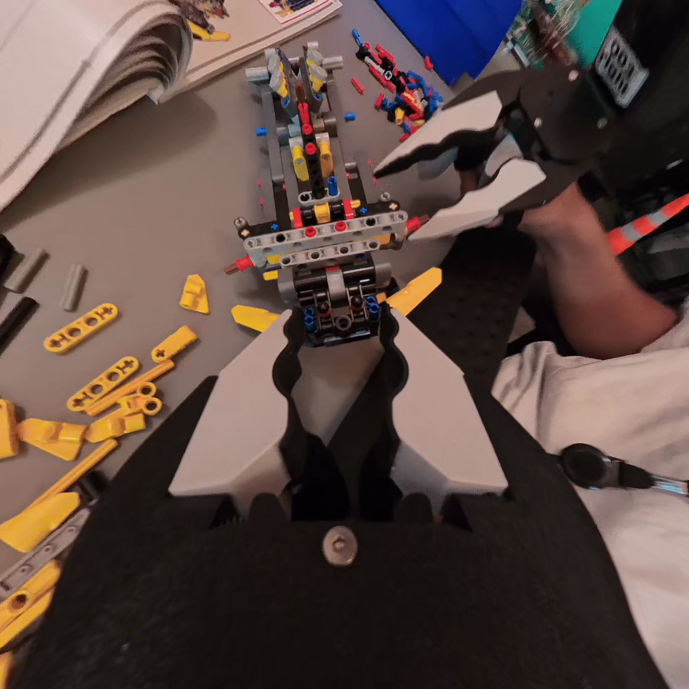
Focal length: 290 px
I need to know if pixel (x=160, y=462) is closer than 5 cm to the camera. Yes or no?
no
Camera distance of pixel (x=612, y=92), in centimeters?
19.5 cm
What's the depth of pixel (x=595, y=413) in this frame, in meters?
0.238 m
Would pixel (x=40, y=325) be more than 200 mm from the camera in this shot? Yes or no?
no
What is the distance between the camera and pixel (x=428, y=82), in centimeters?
37.8 cm
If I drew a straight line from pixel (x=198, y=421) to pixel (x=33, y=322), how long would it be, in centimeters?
11.9 cm
